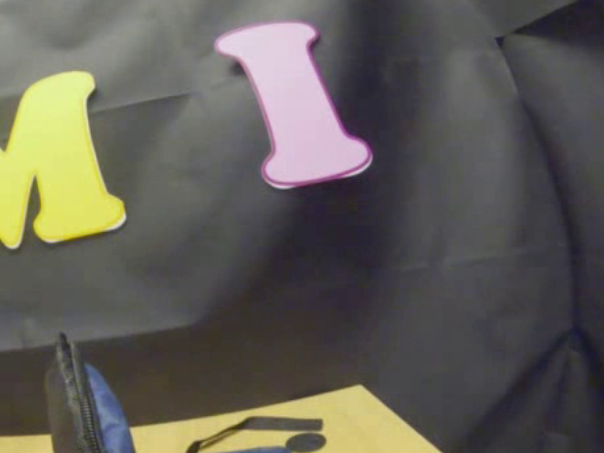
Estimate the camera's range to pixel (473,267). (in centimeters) about 67 cm
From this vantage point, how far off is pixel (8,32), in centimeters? about 59 cm
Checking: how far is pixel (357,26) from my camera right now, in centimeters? about 66 cm
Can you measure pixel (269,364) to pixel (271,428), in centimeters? about 11 cm
